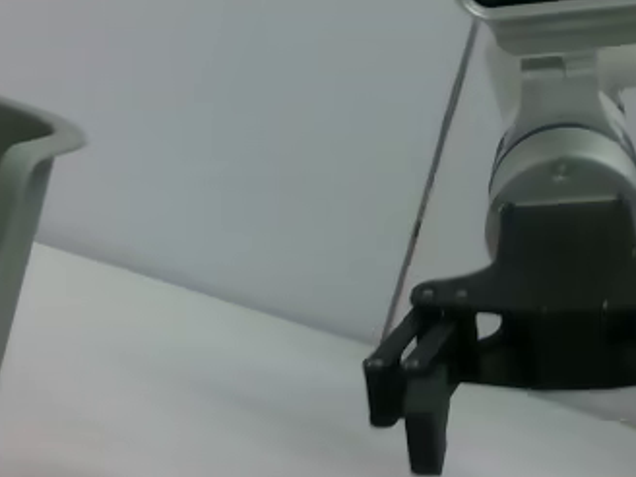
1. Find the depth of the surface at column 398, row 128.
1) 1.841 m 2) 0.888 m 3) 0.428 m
2)
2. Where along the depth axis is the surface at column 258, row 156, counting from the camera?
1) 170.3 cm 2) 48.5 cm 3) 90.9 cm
3)
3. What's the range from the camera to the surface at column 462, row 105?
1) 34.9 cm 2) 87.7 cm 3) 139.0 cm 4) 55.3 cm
2)
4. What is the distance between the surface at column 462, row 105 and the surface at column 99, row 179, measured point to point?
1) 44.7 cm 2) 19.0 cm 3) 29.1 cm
3)
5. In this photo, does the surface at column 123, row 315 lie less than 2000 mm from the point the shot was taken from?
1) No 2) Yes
2)
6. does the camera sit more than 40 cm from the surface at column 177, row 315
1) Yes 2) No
1)
